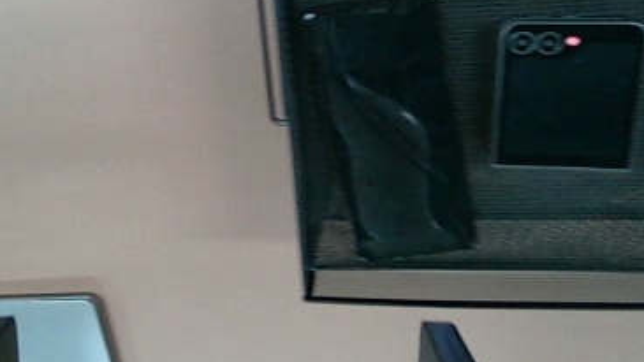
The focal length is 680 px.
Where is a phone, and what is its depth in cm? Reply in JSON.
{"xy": [569, 74], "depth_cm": 35.2}
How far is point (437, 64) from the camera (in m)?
0.362
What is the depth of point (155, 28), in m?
0.530
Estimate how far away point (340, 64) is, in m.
0.369
